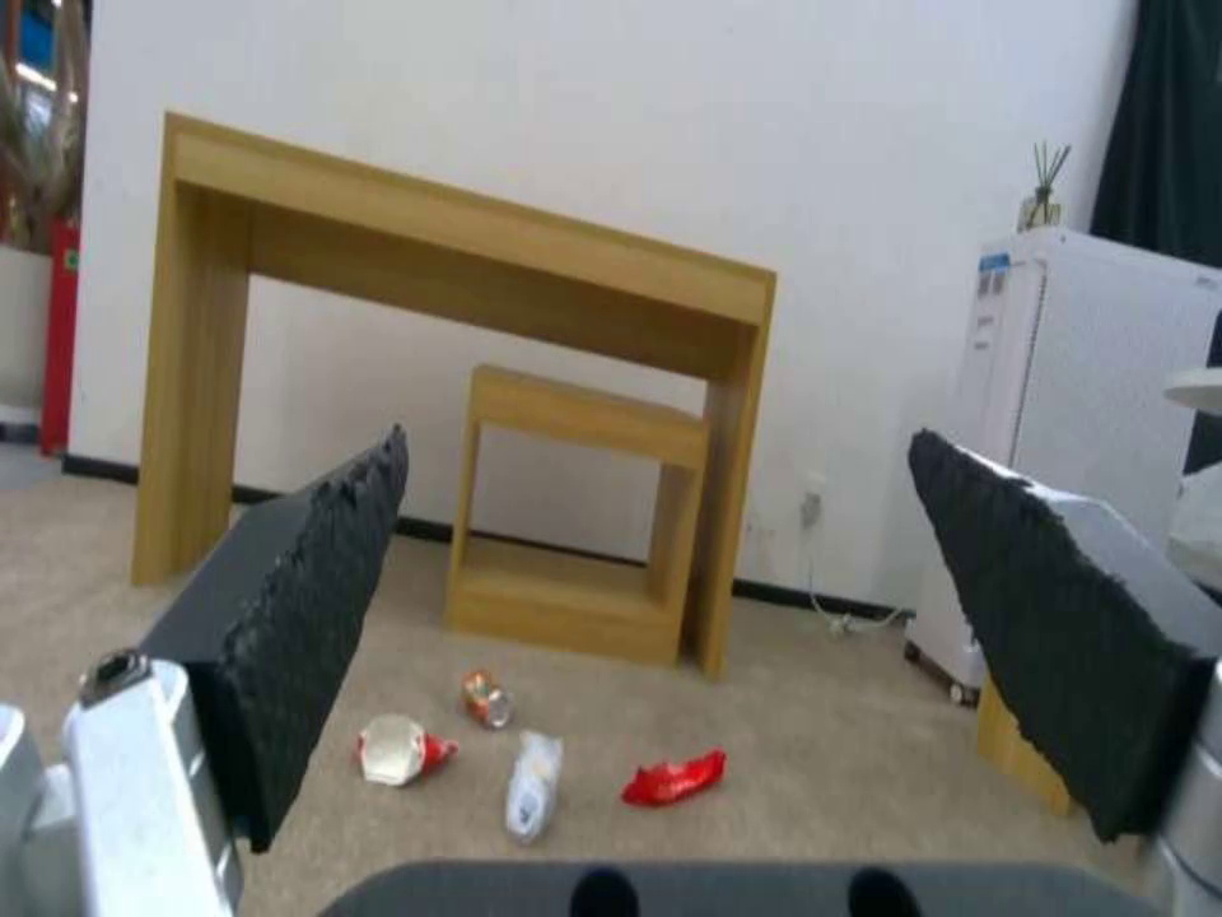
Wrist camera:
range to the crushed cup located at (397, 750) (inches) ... 38
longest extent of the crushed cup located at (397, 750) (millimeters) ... 116
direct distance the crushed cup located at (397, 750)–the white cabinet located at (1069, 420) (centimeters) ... 174
